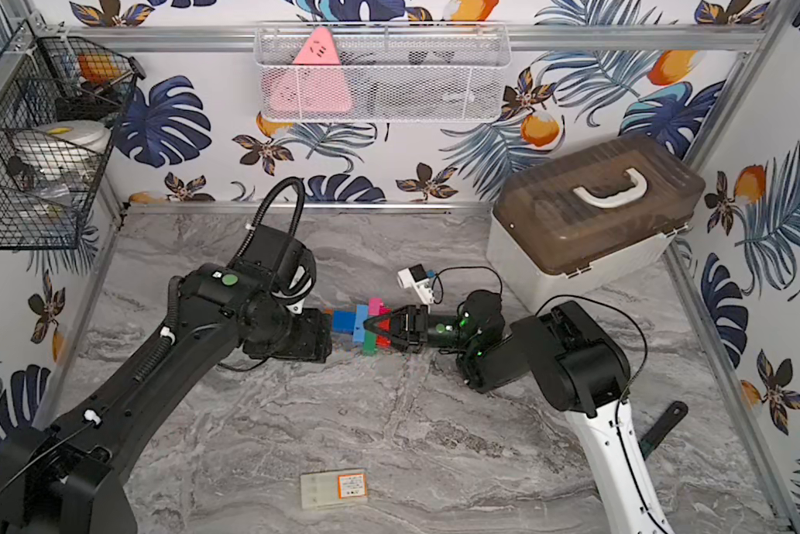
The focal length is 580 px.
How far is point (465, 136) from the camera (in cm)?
114.1
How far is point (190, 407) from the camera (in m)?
0.951
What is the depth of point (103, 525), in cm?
43.8
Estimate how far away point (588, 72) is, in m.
1.020
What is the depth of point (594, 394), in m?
0.674
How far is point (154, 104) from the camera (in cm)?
107.9
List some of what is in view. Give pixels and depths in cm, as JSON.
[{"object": "pink triangle object", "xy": [315, 82], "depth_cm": 91.9}, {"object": "brown lidded storage box", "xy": [628, 193], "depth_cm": 96.7}, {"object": "black wire basket", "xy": [22, 166], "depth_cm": 85.2}]
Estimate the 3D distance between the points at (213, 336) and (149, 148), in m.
0.760
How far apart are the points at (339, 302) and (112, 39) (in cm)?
59.3
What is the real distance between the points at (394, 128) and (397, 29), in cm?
21.1
